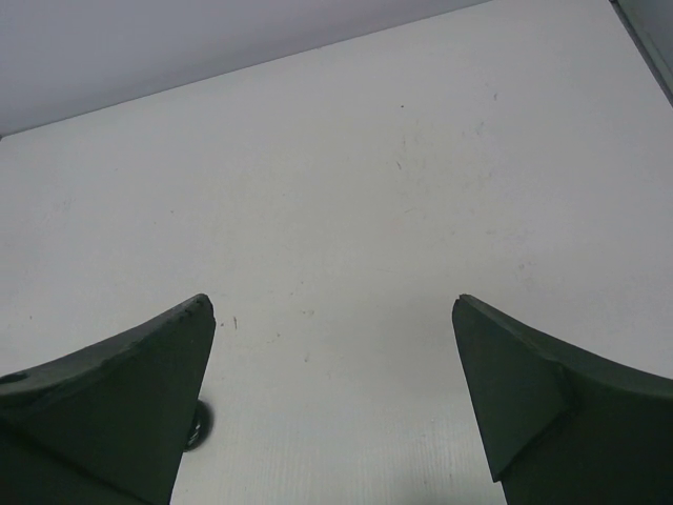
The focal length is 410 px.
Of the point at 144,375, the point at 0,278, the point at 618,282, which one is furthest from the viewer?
the point at 0,278

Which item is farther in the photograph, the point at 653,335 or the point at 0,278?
the point at 0,278

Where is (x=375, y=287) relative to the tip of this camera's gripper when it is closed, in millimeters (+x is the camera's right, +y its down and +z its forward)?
(40, 16, 273)

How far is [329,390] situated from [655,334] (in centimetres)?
27.9

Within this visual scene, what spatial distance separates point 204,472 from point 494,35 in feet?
2.09

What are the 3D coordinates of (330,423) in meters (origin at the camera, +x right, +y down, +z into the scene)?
(-0.007, 0.152, 0.369)

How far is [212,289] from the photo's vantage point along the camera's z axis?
1.577ft

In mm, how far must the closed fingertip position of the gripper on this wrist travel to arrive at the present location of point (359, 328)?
263

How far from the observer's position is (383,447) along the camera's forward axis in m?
0.35

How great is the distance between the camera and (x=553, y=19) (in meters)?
0.54

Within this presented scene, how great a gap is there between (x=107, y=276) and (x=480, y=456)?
49.2 centimetres

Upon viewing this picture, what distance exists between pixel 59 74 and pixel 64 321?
48.6cm

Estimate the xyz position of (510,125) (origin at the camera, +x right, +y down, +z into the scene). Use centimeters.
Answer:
(20.2, -15.2, 47.6)

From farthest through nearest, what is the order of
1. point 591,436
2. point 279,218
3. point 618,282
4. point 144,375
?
point 279,218 > point 618,282 > point 144,375 > point 591,436

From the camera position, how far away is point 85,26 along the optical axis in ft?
2.16

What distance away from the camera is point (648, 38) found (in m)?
0.50

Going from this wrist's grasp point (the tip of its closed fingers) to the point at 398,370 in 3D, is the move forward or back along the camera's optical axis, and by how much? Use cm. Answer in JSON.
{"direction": "forward", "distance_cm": 22.6}

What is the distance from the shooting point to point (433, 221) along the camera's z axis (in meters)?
0.44

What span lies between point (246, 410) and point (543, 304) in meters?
0.30

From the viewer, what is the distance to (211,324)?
14.9 cm

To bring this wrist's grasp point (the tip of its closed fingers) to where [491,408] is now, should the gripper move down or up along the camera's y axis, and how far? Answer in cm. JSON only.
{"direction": "down", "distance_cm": 2.6}

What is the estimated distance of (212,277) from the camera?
490 millimetres

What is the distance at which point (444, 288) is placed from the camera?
401 millimetres

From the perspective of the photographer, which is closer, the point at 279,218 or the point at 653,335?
the point at 653,335

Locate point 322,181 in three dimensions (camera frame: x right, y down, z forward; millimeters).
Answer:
(-20, -93, 516)

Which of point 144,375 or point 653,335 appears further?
point 653,335

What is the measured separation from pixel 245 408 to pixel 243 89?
0.50 m
